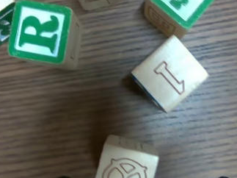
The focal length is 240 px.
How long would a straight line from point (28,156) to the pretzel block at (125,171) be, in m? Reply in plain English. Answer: Somewhere around 0.071 m.
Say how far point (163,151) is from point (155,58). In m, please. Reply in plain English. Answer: ~0.064 m
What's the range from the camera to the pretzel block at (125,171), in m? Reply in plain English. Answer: It's roughly 0.123 m from the lens.
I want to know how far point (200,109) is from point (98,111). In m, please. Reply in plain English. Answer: roughly 0.066 m
